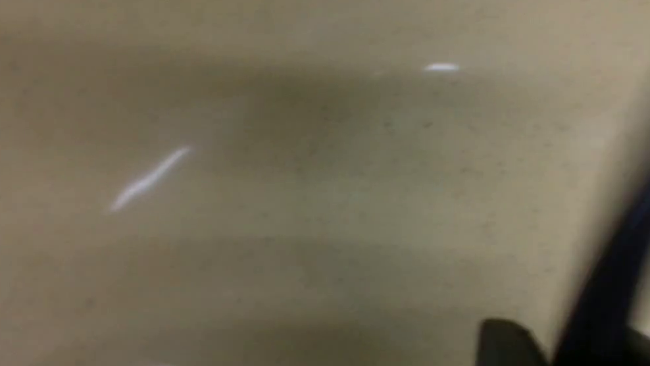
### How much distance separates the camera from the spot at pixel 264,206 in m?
Estimated at 0.187 m.

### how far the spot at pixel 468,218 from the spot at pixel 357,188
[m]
They're about 0.035 m apart.

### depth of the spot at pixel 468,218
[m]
Looks like 0.179 m.

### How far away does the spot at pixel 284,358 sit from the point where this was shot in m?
Roughly 0.190 m from the viewpoint.

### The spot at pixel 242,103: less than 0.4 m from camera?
Yes.

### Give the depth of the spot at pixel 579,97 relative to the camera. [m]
0.163 m, roughly.

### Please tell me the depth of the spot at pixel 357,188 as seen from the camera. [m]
Roughly 0.184 m from the viewpoint.

